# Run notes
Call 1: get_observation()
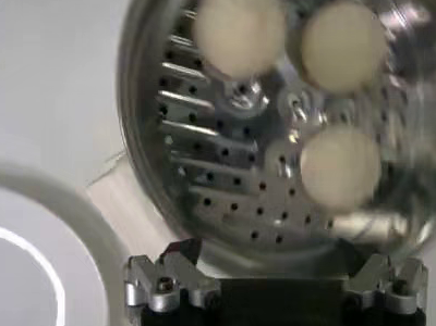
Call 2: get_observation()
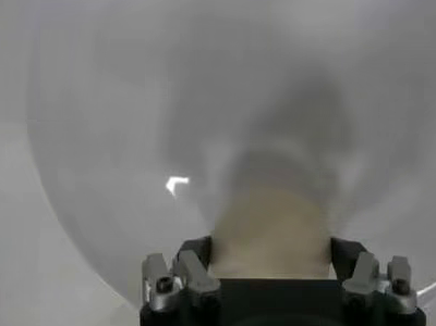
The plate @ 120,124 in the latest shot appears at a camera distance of 24.3 centimeters.
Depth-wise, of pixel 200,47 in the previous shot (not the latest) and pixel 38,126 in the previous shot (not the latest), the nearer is pixel 200,47 in the previous shot (not the latest).
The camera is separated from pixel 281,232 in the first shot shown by 33.0 centimeters.
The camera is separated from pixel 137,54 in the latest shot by 23.5 centimeters.
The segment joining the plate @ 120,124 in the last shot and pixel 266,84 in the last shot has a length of 10.0 centimeters.
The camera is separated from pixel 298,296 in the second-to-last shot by 15.1 centimeters.
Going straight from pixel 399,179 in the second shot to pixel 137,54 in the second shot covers 19.4 centimeters.
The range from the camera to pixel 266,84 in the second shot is 23.3 centimeters.
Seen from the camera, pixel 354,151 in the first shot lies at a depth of 28.7 centimeters.
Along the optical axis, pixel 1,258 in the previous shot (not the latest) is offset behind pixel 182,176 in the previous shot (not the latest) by 11.4 centimeters.
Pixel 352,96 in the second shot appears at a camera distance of 22.9 centimeters.
